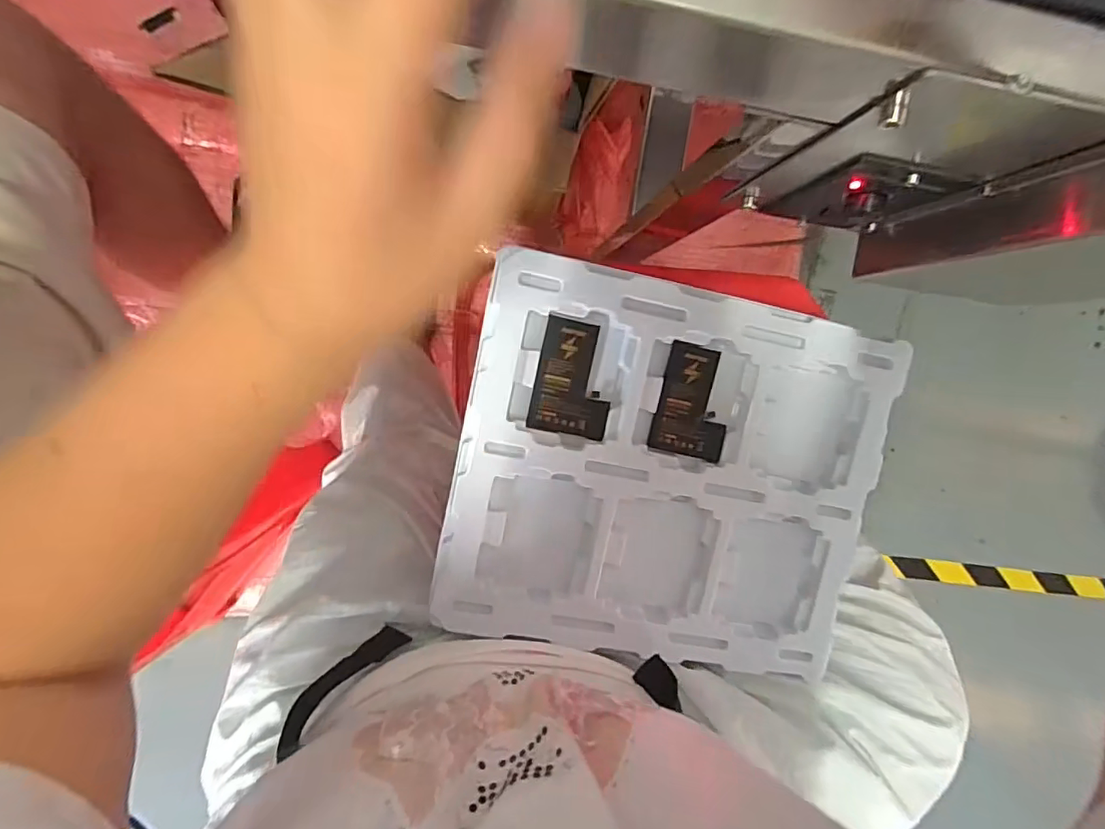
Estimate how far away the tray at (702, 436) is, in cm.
40.7
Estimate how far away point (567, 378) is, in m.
0.390
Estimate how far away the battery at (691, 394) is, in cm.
40.6
